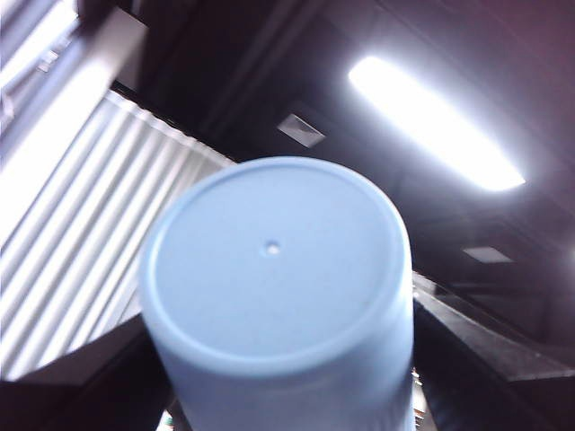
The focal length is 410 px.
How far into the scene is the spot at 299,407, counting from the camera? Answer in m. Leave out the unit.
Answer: 0.076
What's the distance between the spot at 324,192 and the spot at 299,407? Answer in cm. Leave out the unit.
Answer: 4.6
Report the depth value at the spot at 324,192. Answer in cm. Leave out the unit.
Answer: 9.6
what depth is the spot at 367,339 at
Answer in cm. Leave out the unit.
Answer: 7.5
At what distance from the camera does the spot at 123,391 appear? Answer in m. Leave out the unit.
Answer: 0.092
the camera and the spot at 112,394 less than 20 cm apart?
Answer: yep
